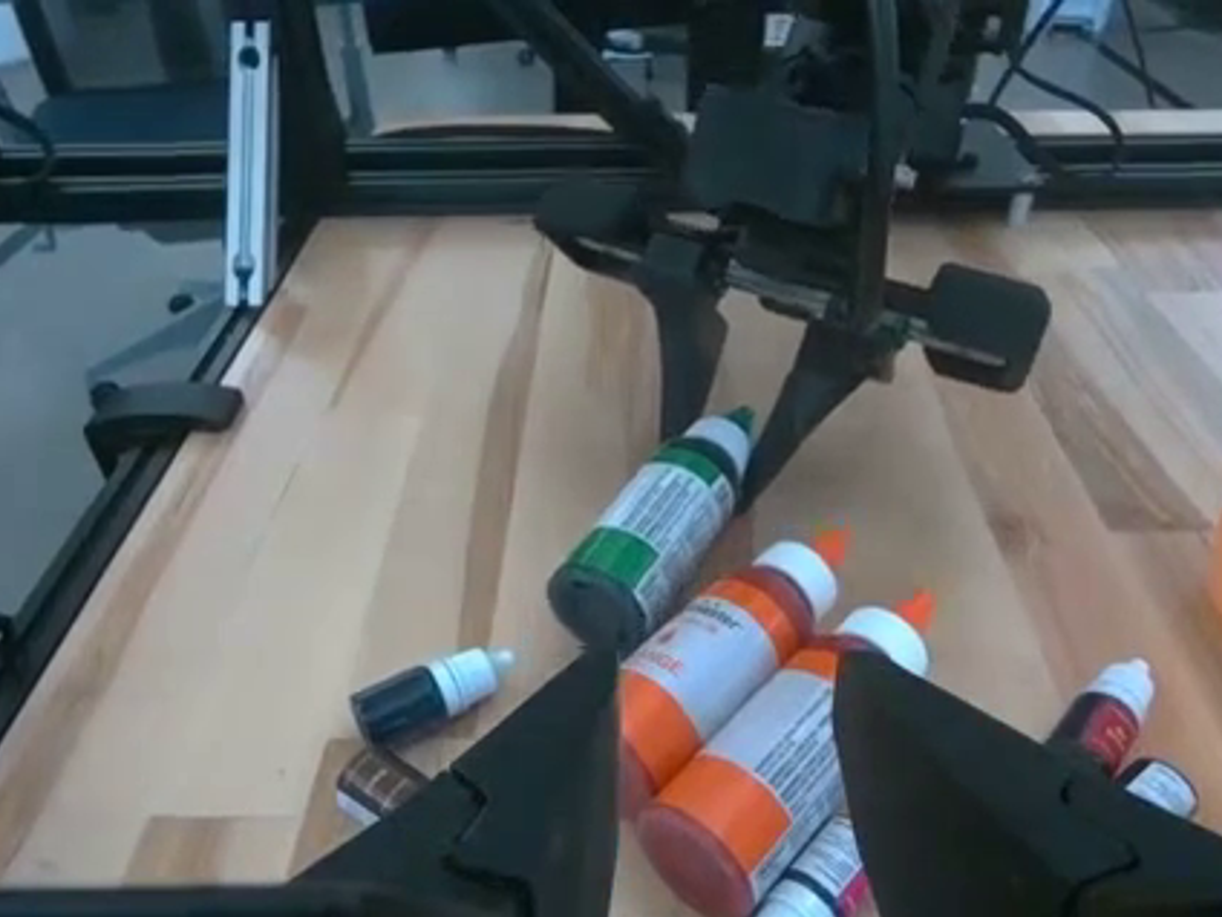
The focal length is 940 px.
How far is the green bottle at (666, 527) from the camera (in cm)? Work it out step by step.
Actual size ≈ 3.6 cm
Edges: (619, 490), (705, 558)
Size in the image = √((705 − 619)² + (558 − 490)²) = 110 px
Depth = focal length × actual size ÷ size in the image = 940 × 3.6 ÷ 110 = 30.8 cm
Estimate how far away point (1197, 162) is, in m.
0.576
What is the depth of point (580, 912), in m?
0.077
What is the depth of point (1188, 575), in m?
0.326
